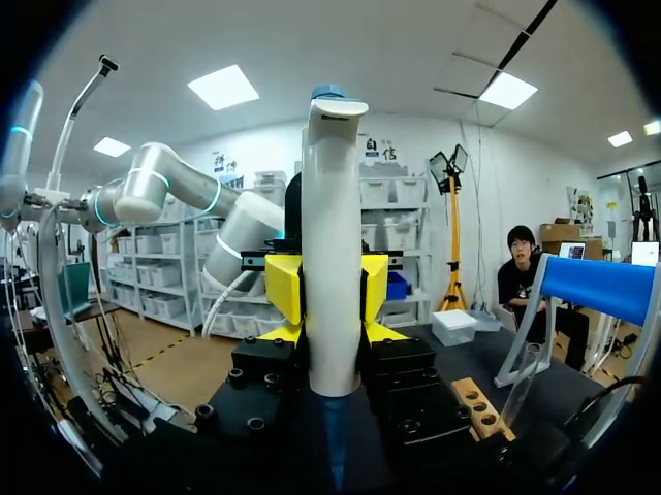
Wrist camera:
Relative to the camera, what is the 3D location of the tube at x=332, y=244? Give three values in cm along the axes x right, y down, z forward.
[-0.1, 0.2, 7.7]
